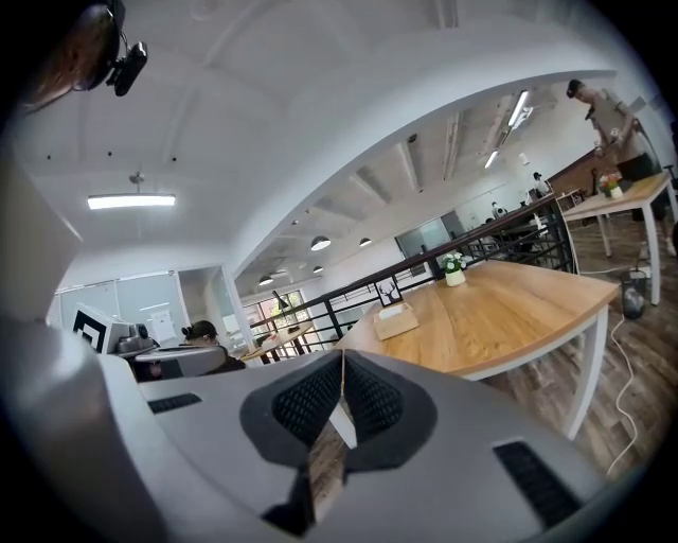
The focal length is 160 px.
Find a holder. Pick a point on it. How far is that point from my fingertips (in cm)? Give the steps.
Where the fingertips would meet: pixel (331, 346), depth: about 10.7 cm
Holder: pixel (395, 318), depth: about 58.9 cm
Forward = object depth - fingertip depth = 58.9 - 10.7 = 48.2 cm
Right of the fingertips: about 21.8 cm
Down from the fingertips: about 13.2 cm
Total distance = sqrt(forward^2 + right^2 + down^2) = sqrt(48.2^2 + 21.8^2 + 13.2^2) = 54.5 cm
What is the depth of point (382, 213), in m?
6.351
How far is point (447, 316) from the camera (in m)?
0.536
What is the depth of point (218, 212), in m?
2.890
